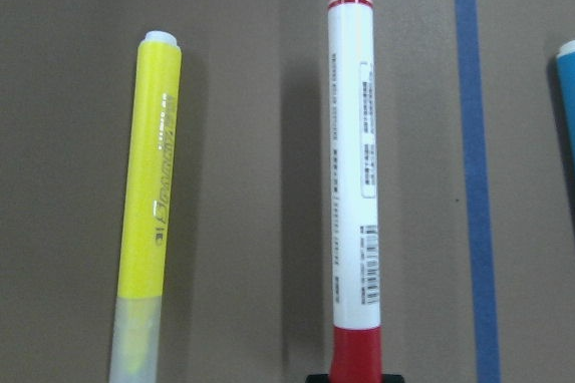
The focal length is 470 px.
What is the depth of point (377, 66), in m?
0.20
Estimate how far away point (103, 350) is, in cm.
17.1
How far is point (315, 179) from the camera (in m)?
0.19
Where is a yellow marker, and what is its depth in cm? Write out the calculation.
Location: (134, 346)
Edge pixels: (125, 210), (169, 214)
Apparent size = sqrt((169 - 125)**2 + (214 - 210)**2) = 44 px
True size ~ 1.5 cm
Depth = focal length * true size / apparent size = 470 * 1.5 / 44 = 16.0 cm
